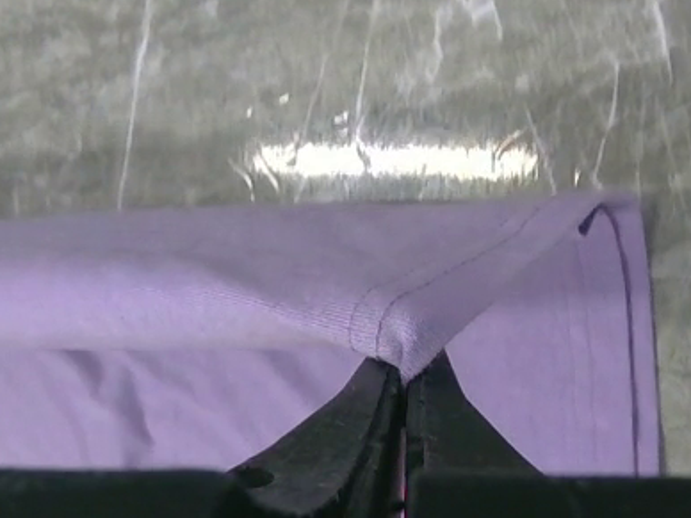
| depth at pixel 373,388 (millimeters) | 109 |
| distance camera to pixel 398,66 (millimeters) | 256 |
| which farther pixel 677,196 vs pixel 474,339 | pixel 474,339 |
